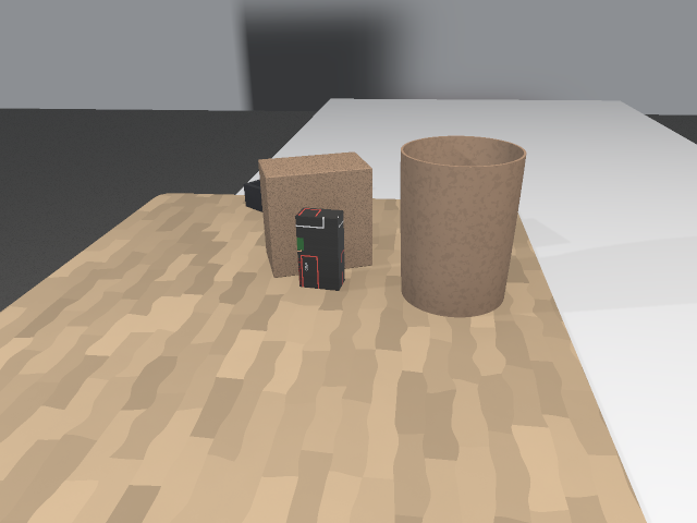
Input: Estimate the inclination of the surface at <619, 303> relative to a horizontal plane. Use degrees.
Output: 0
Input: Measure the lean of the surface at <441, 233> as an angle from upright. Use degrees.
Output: 2
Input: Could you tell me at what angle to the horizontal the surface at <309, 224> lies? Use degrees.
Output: 90
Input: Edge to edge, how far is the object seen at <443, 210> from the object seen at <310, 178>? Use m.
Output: 0.036
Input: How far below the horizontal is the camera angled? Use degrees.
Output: 26
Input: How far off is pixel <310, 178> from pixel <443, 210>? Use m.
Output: 0.123
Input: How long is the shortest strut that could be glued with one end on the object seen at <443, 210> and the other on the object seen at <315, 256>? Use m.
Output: 0.046
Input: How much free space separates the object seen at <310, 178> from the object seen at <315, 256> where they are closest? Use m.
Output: 0.005
